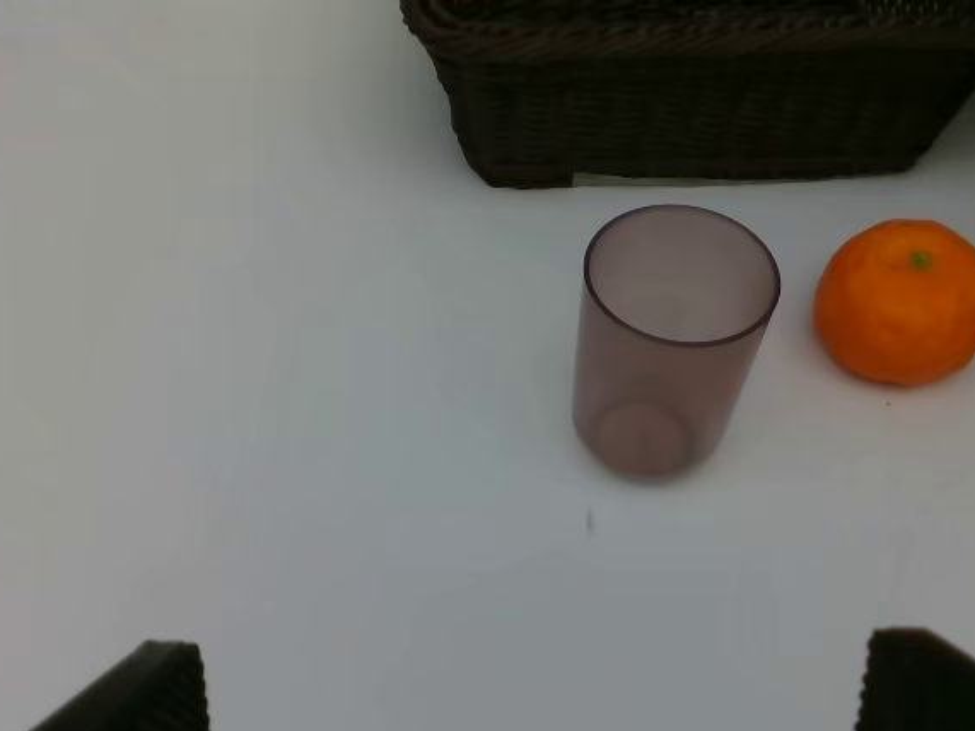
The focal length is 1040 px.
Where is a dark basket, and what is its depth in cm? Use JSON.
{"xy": [700, 103], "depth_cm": 48.1}
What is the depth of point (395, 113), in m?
0.561
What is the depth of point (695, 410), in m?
0.386
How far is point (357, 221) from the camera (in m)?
0.516
